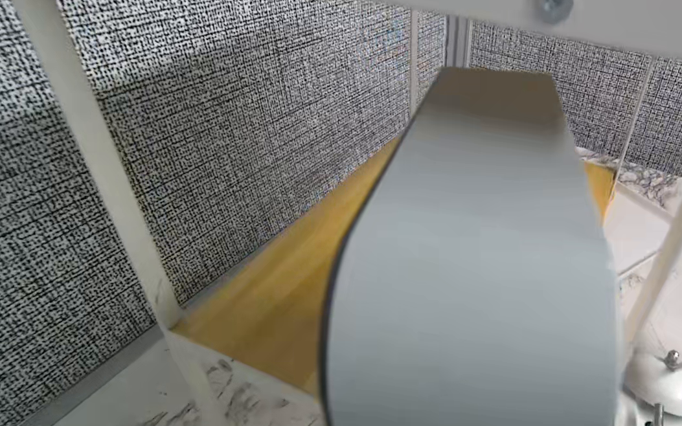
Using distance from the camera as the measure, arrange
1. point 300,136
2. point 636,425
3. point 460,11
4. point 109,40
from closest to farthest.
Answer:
point 460,11 < point 636,425 < point 109,40 < point 300,136

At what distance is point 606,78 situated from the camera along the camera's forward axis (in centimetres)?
67.5

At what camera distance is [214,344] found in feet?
0.779

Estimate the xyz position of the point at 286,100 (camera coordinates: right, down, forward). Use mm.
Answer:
(-58, -126, 569)

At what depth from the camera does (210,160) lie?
51.2 cm

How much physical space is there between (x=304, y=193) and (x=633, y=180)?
1.657 ft

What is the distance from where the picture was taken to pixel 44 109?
392mm

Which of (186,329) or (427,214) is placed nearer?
(427,214)

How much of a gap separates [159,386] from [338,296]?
1.318ft

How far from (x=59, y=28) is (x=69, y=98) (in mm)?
20

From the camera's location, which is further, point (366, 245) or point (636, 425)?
point (636, 425)

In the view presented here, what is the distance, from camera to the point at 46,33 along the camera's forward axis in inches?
6.55

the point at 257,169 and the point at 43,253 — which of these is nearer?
the point at 43,253

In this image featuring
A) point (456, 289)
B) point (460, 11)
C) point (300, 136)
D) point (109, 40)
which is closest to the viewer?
point (456, 289)

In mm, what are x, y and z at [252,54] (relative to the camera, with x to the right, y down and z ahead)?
(-87, -159, 517)

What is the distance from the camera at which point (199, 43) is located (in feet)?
1.539

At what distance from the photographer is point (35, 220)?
1.322 feet

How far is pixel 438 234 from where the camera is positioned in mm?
62

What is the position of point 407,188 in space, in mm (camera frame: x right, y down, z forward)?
(11, -4, 71)

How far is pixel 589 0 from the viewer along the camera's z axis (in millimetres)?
70

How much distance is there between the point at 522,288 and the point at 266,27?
0.515 metres

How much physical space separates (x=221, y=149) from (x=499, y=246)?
487 mm

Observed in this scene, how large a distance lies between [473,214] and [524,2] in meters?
0.041
